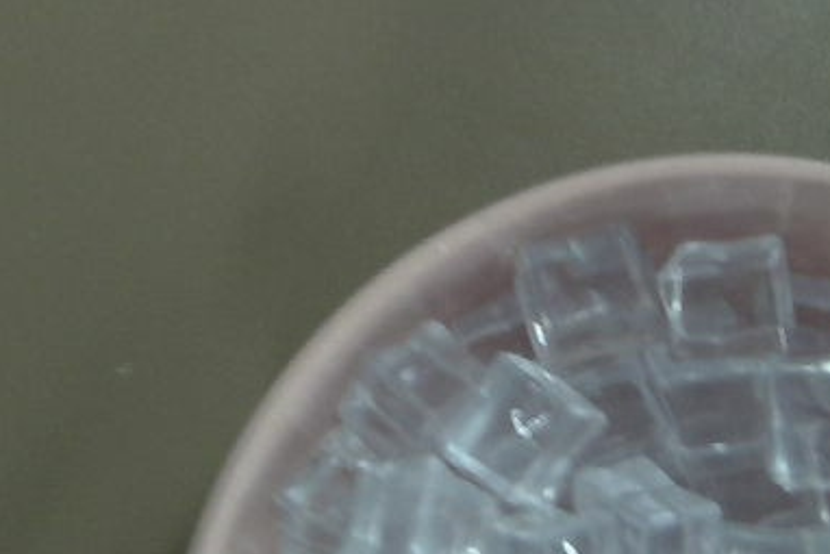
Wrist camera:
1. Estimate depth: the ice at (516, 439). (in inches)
About 8.0 in.
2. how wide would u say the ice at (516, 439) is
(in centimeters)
About 2.4 cm.
